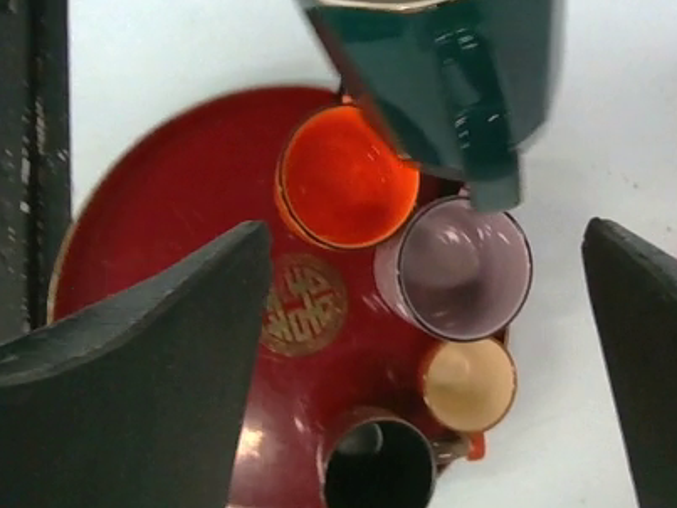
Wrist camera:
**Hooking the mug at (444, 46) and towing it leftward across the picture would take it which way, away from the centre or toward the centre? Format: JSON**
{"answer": "toward the centre"}

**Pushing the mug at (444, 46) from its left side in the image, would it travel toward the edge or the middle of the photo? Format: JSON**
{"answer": "the edge"}

